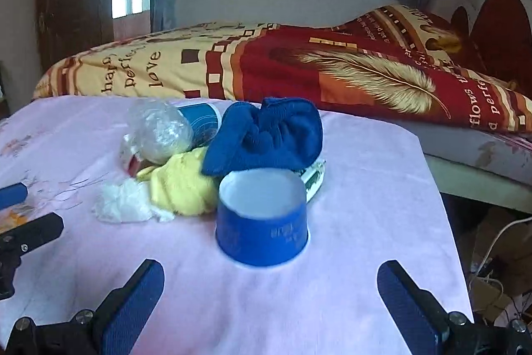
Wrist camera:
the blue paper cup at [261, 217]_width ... 69 mm
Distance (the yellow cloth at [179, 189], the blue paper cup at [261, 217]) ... 85 mm
